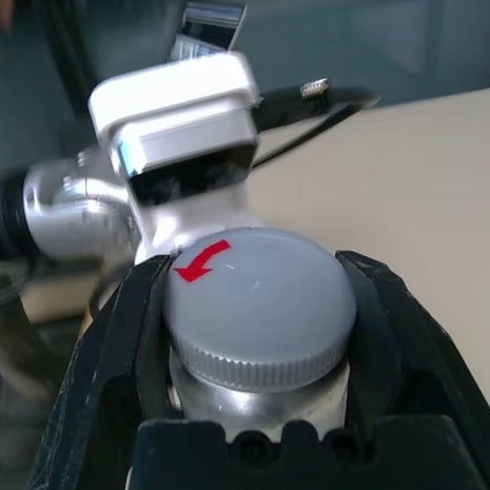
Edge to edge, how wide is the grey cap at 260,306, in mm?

47 mm

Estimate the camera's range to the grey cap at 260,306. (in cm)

10.3 cm

